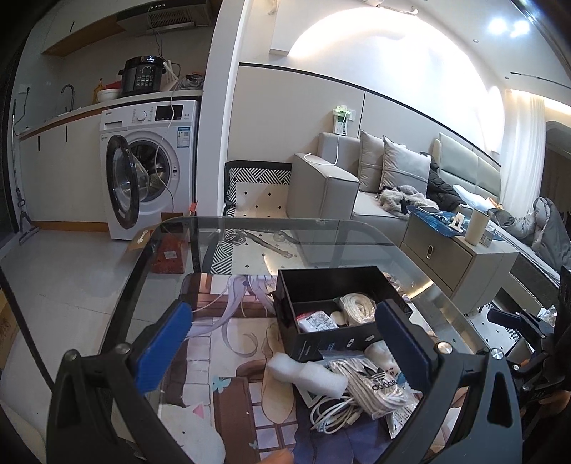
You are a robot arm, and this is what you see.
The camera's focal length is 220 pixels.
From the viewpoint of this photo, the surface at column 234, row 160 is 1616 mm away.
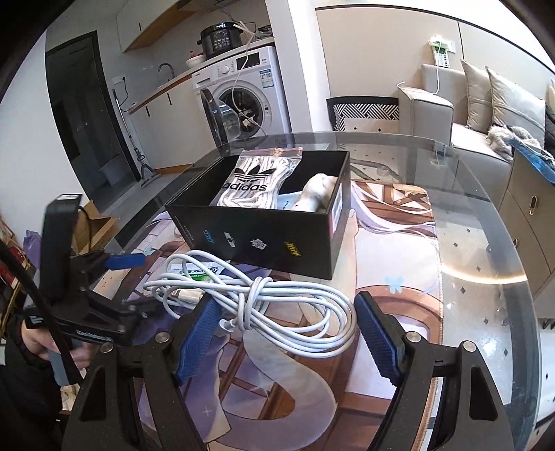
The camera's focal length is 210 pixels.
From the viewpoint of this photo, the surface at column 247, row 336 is 162 mm away.
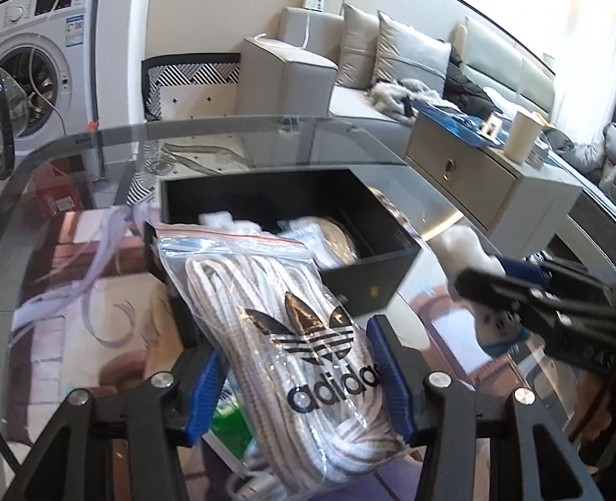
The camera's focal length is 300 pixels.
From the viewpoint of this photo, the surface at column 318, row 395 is 88 mm away.
